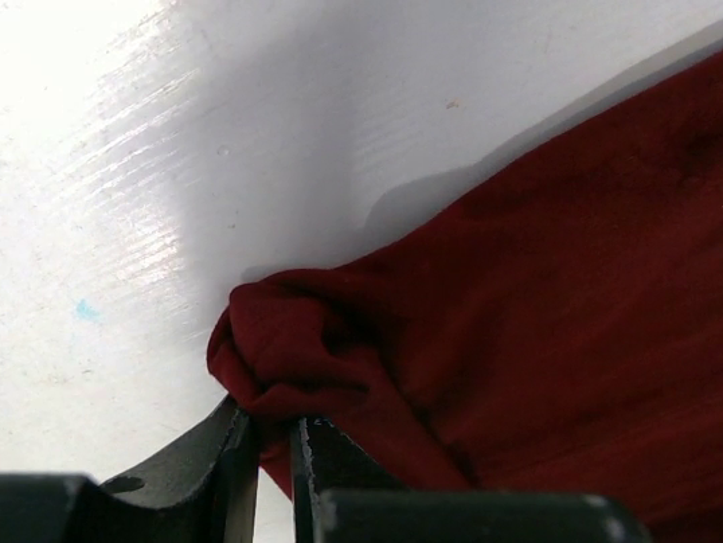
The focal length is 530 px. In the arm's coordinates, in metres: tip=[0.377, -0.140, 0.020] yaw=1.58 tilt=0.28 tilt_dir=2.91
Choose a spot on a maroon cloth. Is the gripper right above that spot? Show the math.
Maroon cloth: pixel (534, 343)
Where the gripper would land: (276, 388)
Gap right in the image ≈ 0.078 m
Gap up in the image ≈ 0.006 m
Image right, in the arm's axes = (cos(yaw), sin(yaw)) = (cos(1.58), sin(1.58)) = (-0.009, 1.000)
Image up, in the arm's axes = (-sin(yaw), cos(yaw)) = (-1.000, -0.009)
Move = gap right × image right + gap up × image up = 0.078 × (-0.009, 1.000) + 0.006 × (-1.000, -0.009) = (-0.007, 0.078) m
New position = tip + move = (0.377, -0.140) + (-0.007, 0.078) = (0.370, -0.062) m
Distance to move = √((-0.007)² + 0.078²) = 0.078 m
Lined up (within 0.02 m)? 0.078 ≥ 0.02, so no
